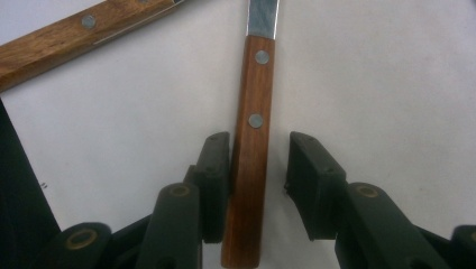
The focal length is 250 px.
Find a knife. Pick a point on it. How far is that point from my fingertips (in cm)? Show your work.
Where the fingertips would meet: at (256, 148), depth ≈ 11.2 cm
Knife: at (241, 237), depth ≈ 8.4 cm
Forward = object depth - fingertip depth = 8.4 - 11.2 = -2.8 cm
Right of the fingertips ≈ -0.7 cm
Down from the fingertips ≈ 2.9 cm
Straight-line distance = sqrt(forward^2 + right^2 + down^2) = sqrt((-2.8)^2 + (-0.7)^2 + 2.9^2) = 4.1 cm
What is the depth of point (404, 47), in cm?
11.2
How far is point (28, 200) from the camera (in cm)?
11.5
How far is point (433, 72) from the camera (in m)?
0.111
